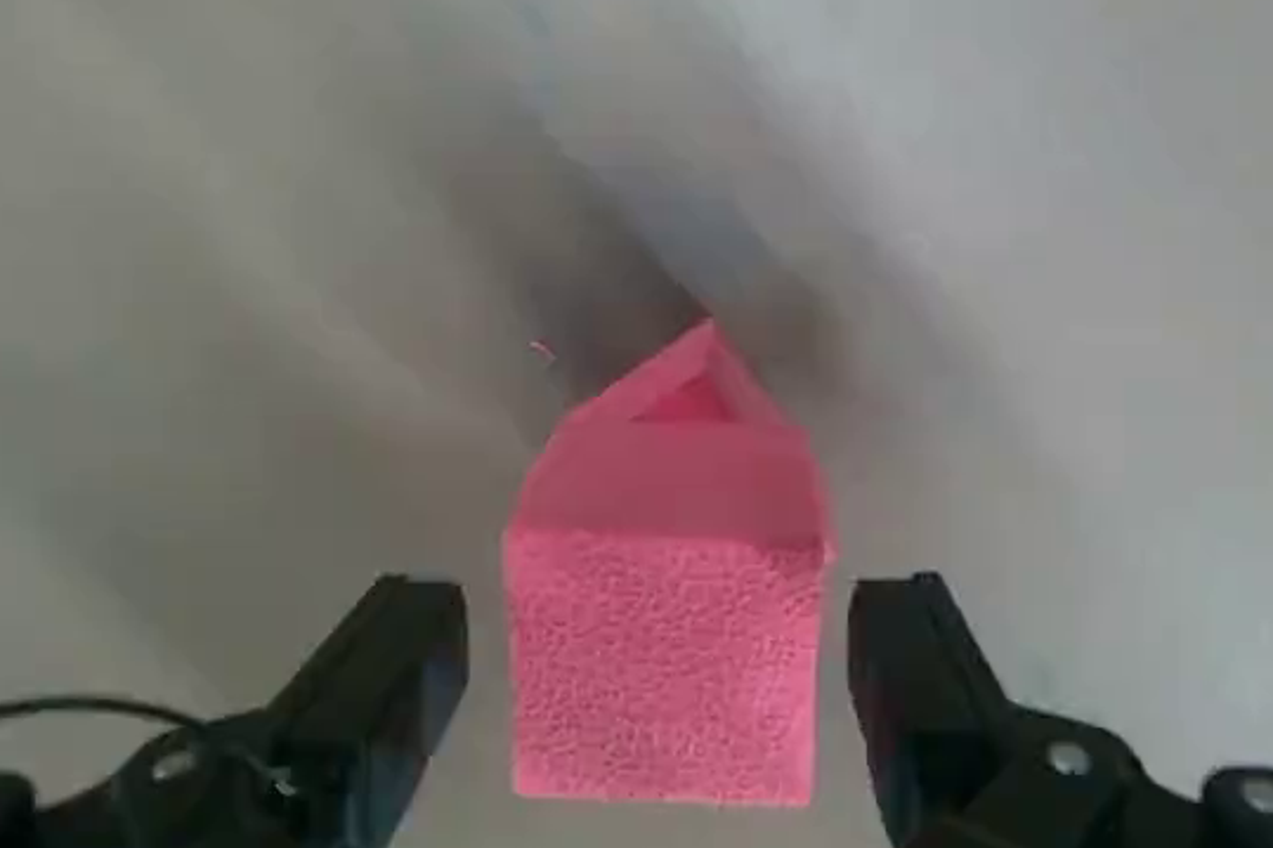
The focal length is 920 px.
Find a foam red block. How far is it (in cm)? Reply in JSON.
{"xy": [671, 525], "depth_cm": 17.4}
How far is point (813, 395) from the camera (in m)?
0.288
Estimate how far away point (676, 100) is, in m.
0.269
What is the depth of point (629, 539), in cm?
16.8
